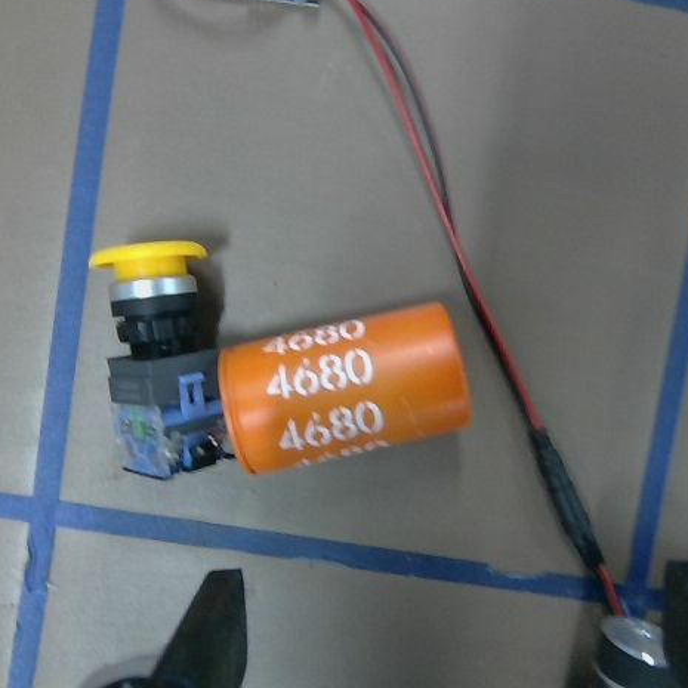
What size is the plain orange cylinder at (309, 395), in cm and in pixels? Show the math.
True size ≈ 8.0 cm
Edge pixels: (224, 413), (461, 364)
Size in the image = √((461 − 224)² + (413 − 364)²) = 242 px
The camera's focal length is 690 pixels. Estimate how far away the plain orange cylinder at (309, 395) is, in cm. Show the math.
Depth = focal length × true size ÷ size in the image = 690 × 8.0 ÷ 242 = 22.8 cm
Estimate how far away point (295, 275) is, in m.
0.267
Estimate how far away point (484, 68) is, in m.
0.266
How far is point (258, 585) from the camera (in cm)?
27.4
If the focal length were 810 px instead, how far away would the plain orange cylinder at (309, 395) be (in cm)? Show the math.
Depth = focal length × true size ÷ size in the image = 810 × 8.0 ÷ 242 = 26.8 cm
